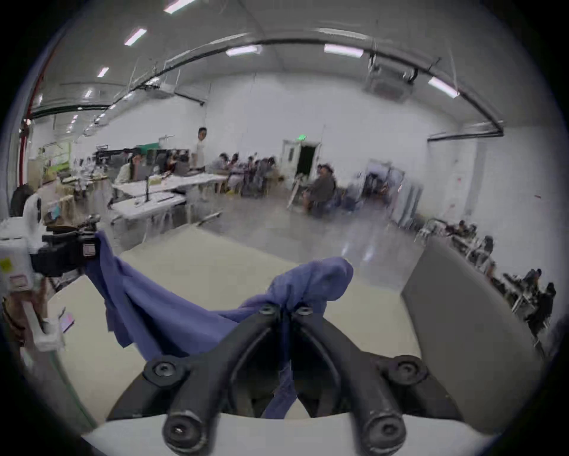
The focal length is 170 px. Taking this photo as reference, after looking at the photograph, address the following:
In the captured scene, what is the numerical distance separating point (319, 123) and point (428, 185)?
17.739ft

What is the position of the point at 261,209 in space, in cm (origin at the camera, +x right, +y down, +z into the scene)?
(-62.0, -50.6, 444.6)

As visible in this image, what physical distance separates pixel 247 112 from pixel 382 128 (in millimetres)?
5811

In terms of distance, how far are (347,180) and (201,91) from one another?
8663 mm

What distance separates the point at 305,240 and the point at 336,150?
4.69 metres

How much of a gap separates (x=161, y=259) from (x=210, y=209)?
9.381 ft

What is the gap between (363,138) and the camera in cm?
562.9

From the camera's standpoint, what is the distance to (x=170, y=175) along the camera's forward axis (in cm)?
238.8

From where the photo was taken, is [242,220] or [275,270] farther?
[242,220]

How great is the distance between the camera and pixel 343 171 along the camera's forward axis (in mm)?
6257

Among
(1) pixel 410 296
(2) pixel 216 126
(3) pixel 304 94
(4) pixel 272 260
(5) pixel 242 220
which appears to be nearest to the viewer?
(1) pixel 410 296

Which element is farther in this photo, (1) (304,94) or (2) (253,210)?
(1) (304,94)

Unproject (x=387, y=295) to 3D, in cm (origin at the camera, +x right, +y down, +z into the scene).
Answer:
(80.0, 52.4, 108.8)

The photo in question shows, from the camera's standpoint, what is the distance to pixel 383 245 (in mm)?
3928

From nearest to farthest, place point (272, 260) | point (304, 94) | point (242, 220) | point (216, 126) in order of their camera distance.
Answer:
point (272, 260) → point (242, 220) → point (304, 94) → point (216, 126)

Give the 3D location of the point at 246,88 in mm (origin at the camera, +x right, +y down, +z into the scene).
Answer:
(-1727, -6387, 5853)

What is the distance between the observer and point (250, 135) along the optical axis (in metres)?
6.58

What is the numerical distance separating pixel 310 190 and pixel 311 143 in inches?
134.67

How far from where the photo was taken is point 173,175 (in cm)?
241.4

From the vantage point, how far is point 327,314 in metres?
0.86

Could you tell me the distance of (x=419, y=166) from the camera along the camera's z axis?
5.30 meters

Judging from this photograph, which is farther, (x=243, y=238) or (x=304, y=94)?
(x=304, y=94)

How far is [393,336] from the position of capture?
713mm
